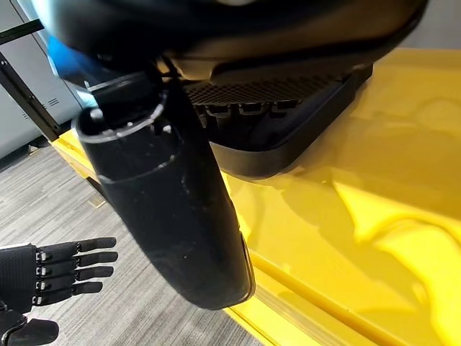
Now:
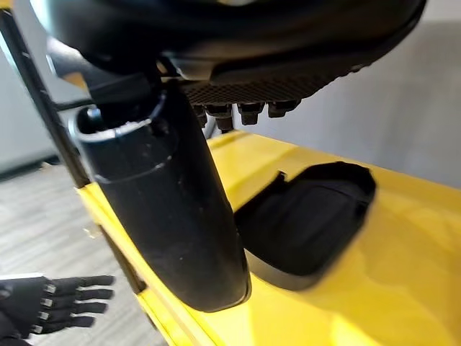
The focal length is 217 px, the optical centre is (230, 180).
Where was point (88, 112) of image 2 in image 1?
on the gripper
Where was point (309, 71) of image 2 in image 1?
on the gripper
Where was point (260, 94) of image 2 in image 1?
on the gripper
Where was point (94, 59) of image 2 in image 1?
on the gripper
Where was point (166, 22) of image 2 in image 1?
on the gripper
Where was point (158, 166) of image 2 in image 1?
on the gripper
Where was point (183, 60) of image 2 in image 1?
on the gripper
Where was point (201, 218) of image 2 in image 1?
on the gripper
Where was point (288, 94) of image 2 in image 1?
on the gripper
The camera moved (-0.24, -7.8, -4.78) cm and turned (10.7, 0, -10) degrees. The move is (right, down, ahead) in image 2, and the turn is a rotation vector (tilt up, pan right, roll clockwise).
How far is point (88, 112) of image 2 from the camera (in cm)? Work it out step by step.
Same point in image 1: it moves with the camera, so can't triangulate
Depth by eye ≈ 5.6 cm
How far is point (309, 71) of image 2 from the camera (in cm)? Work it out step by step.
Same point in image 1: it moves with the camera, so can't triangulate
Depth by eye ≈ 6.0 cm
